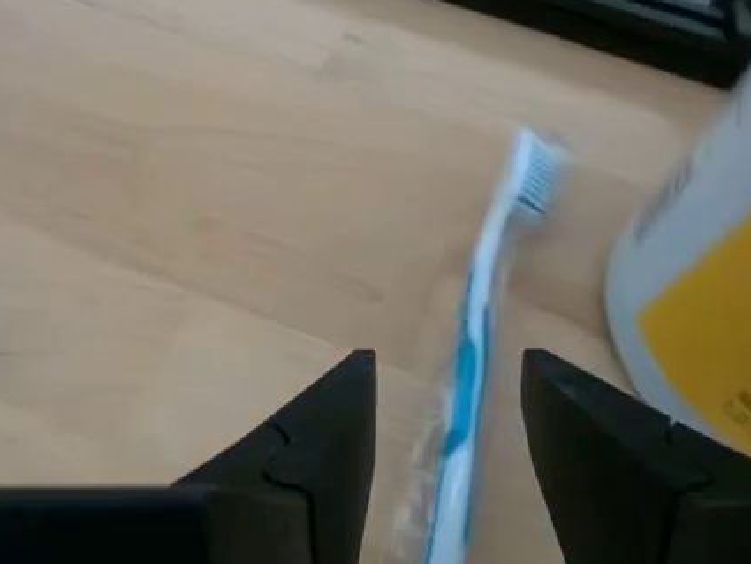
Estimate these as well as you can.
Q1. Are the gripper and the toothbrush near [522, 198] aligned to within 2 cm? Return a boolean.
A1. false

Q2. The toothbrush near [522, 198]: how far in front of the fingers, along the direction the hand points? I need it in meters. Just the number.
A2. 0.090

